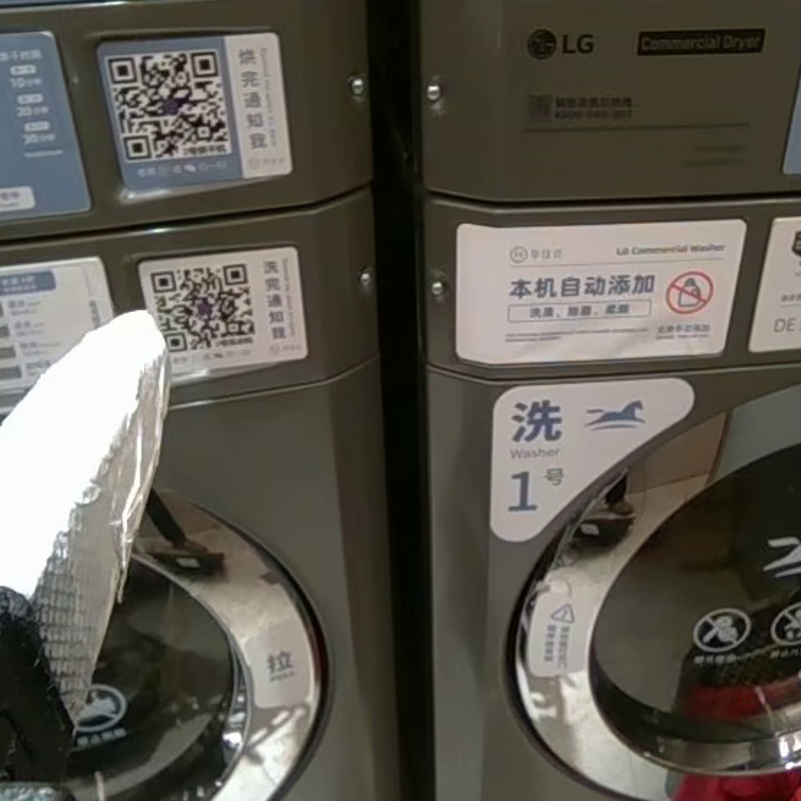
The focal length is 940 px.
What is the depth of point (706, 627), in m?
0.854
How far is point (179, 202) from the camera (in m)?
0.572
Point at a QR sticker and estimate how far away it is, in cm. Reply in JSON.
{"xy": [165, 82], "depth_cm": 53.3}
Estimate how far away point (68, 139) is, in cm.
53.2
